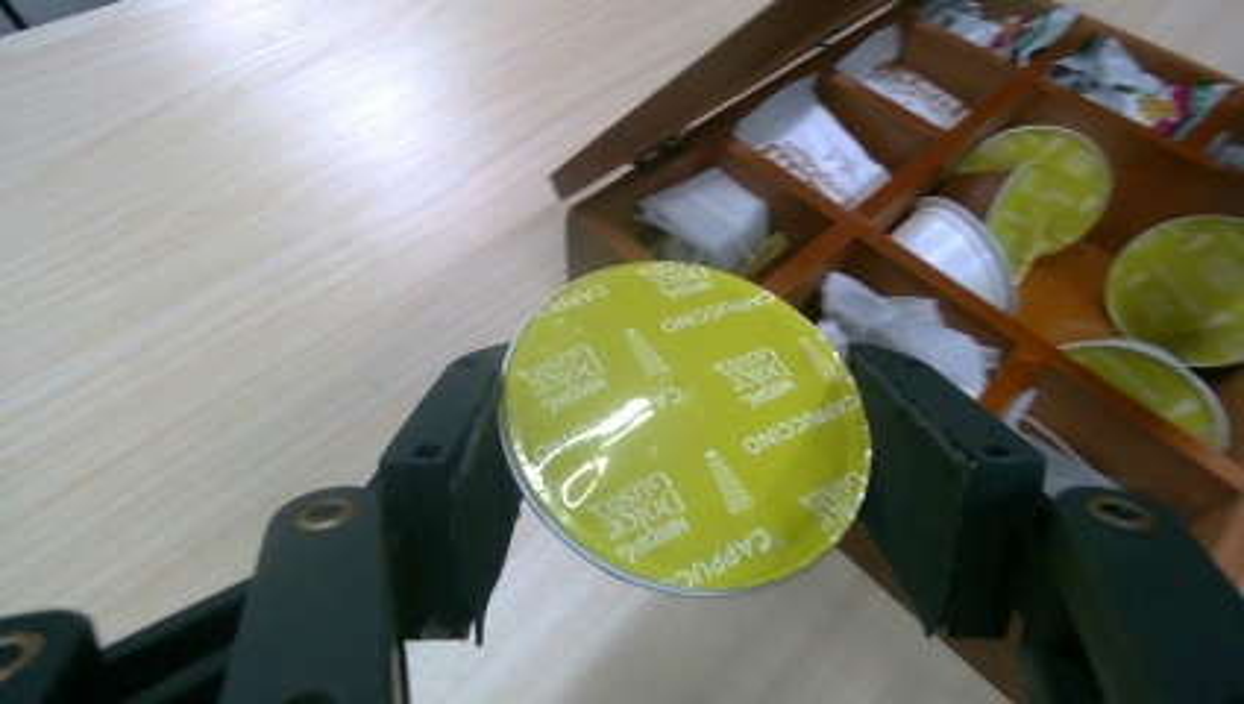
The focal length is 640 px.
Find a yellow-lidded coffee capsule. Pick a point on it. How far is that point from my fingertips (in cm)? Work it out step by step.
Where the fingertips would meet: at (676, 394), depth ≈ 11.4 cm
Yellow-lidded coffee capsule: at (685, 429), depth ≈ 7.7 cm
Forward = object depth − fingertip depth = 7.7 − 11.4 = -3.7 cm
Right of the fingertips ≈ -0.2 cm
Down from the fingertips ≈ 0.2 cm
Straight-line distance = √(forward² + right² + down²) = √((-3.7)² + (-0.2)² + 0.2²) = 3.7 cm
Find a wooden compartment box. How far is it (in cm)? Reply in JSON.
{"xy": [676, 139], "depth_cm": 22.4}
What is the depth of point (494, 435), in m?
0.078
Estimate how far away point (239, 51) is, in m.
0.325
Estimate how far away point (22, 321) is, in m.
0.230
